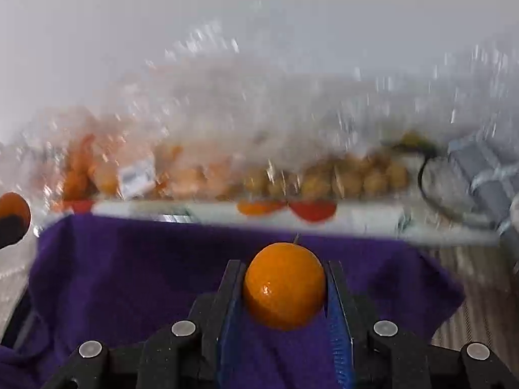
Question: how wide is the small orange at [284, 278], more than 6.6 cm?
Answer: No.

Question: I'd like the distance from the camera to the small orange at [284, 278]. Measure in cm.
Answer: 9.9 cm.

